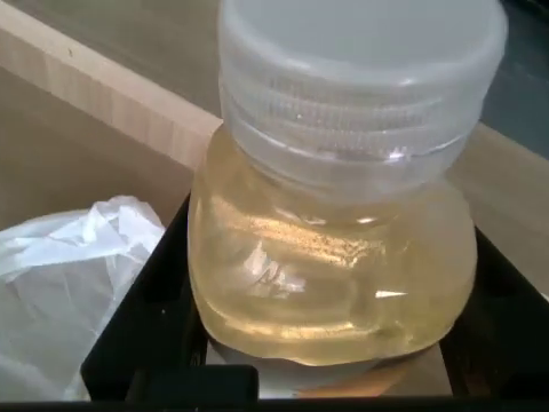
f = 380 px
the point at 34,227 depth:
38cm
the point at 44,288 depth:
40cm
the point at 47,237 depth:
38cm
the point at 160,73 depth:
29cm
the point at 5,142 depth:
50cm
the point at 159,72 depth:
29cm
